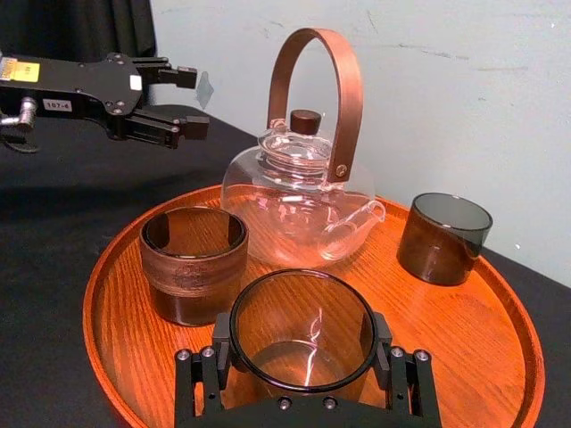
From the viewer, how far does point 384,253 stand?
0.340m

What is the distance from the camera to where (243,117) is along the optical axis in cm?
66.0

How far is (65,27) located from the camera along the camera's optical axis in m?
0.801

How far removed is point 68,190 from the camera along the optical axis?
400 millimetres

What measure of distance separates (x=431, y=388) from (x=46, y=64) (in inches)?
13.08

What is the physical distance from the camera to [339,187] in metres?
0.277

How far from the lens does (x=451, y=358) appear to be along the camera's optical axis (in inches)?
9.32

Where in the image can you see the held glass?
[304, 331]

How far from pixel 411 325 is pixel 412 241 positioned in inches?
3.12

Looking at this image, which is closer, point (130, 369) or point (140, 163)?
point (130, 369)

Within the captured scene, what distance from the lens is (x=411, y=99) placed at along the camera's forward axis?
40.8 centimetres

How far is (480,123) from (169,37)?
712 mm

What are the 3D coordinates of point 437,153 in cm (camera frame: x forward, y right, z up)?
(40.1, 17.2, 7.5)

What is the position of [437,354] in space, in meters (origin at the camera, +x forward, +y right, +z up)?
(0.238, 0.103, -0.092)

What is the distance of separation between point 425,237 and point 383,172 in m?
0.183

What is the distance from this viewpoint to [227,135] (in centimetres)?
62.5

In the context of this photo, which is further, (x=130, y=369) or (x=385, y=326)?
(x=130, y=369)

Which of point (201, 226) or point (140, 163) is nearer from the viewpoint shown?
point (201, 226)
